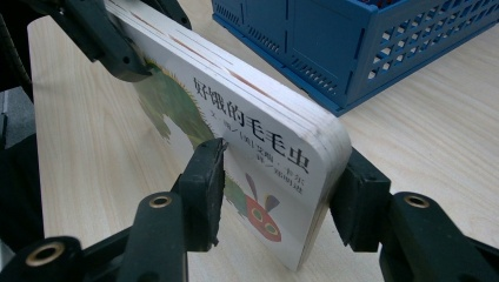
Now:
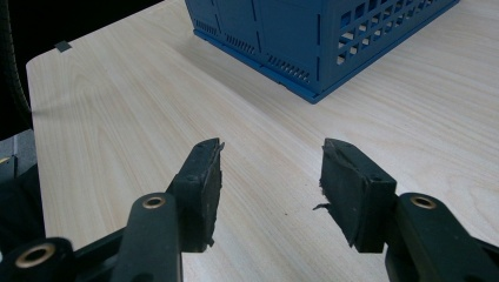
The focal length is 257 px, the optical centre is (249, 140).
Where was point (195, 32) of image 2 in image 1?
[214, 17]
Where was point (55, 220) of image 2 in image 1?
[55, 209]
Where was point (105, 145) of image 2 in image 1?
[111, 131]
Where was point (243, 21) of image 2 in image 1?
[271, 17]
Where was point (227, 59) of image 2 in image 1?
[247, 52]
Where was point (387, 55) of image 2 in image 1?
[416, 74]
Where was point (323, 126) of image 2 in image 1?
hidden
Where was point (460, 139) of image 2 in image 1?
[487, 178]
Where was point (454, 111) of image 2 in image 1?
[482, 146]
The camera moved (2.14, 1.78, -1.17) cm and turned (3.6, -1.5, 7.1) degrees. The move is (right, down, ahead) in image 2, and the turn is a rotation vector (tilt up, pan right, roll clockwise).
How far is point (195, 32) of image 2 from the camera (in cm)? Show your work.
In image 1: (214, 17)
Lens distortion: small
Corrected for the turn = (214, 17) rotated by (-3.6, 1.5, -7.1) degrees = (208, 41)
Shift in x = 208 - 195 = 13 px
Pixels from centre = 208 - 249 = -41 px
Depth = (focal length × move right - pixels from centre × move ahead) / shift = (257 × 2.14 - (-41) × (-1.17)) / 13 = (549.98 - 47.97) / 13 = 502.01 / 13 = 38.6 cm
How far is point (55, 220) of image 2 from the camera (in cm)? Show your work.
In image 1: (55, 209)
Lens distortion: small
Corrected for the turn = (55, 209) rotated by (-3.6, 1.5, -7.1) degrees = (72, 248)
Shift in y = 248 - 220 = 28 px
Pixels from centre = 248 - 140 = 108 px
Depth = (focal length × move down - pixels from centre × move ahead) / shift = (257 × 1.78 - 108 × (-1.17)) / 28 = (457.46 - (-126.36)) / 28 = 583.82 / 28 = 20.9 cm
